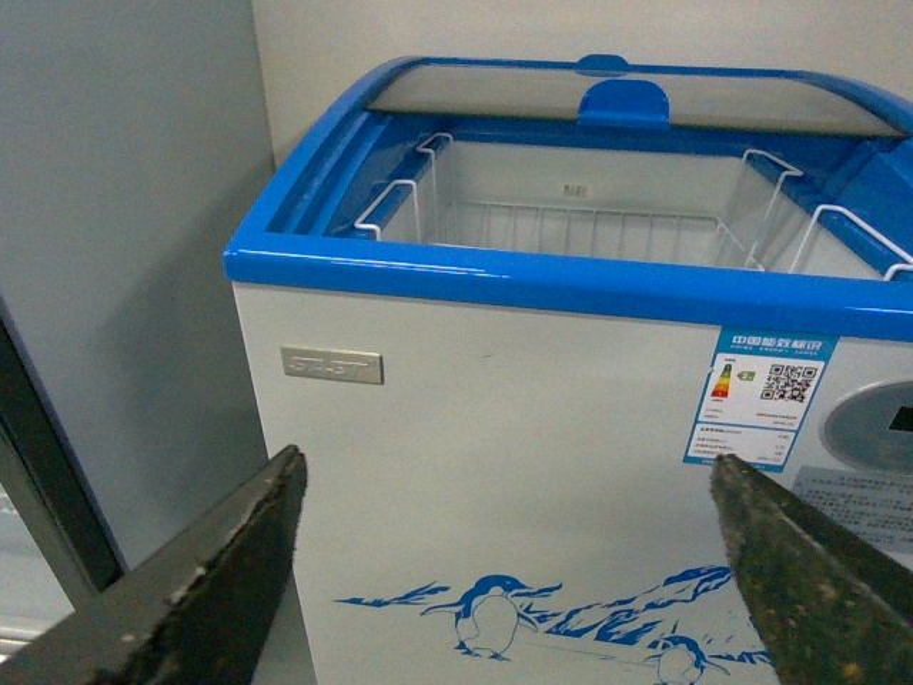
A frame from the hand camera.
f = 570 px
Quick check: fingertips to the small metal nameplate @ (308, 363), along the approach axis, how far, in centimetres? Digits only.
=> 25.7
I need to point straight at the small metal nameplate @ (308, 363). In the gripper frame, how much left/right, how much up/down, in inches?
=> left: 4.3 and down: 5.3
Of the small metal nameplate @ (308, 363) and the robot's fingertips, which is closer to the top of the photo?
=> the small metal nameplate @ (308, 363)
